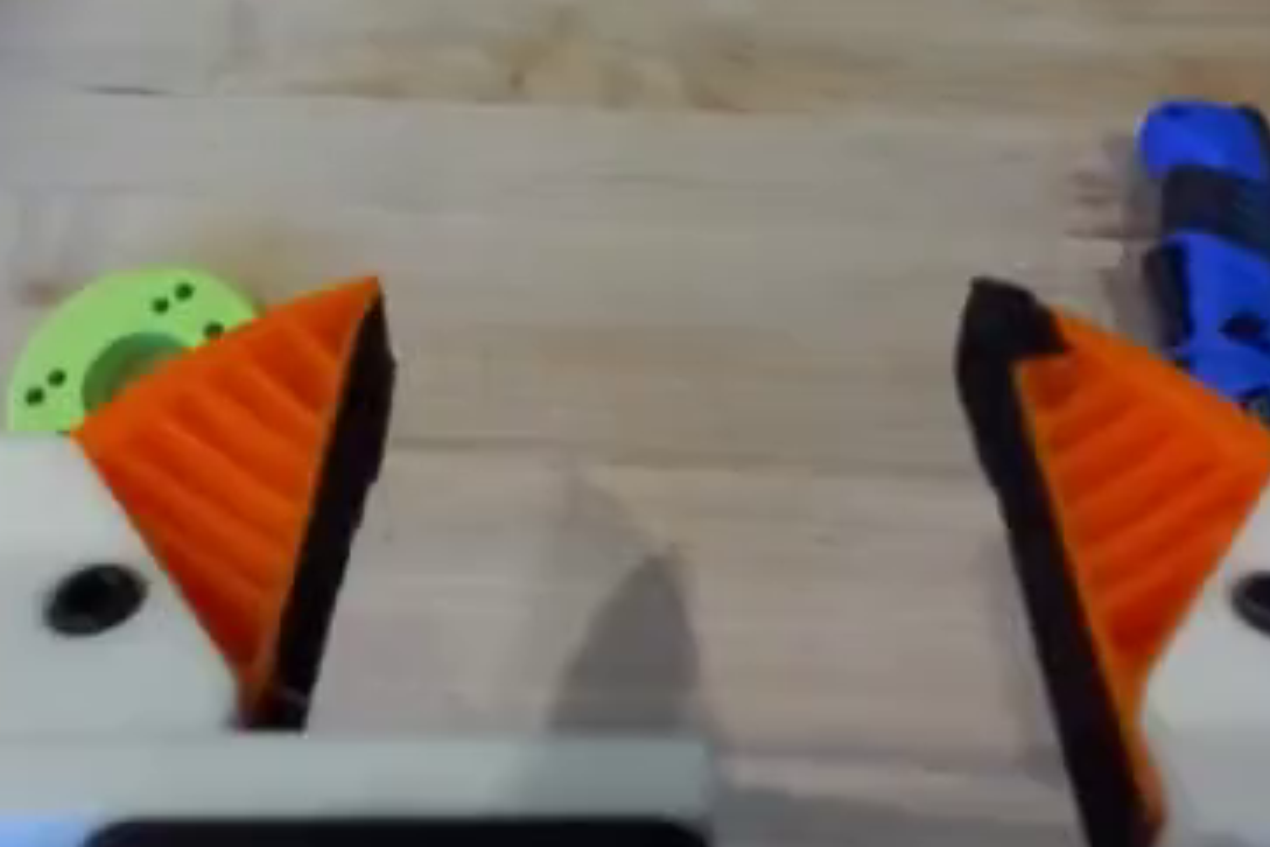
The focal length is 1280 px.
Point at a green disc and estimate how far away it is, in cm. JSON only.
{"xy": [141, 313], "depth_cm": 43.2}
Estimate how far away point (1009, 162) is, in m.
0.468
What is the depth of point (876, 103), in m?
0.480
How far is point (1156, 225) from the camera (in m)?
0.455
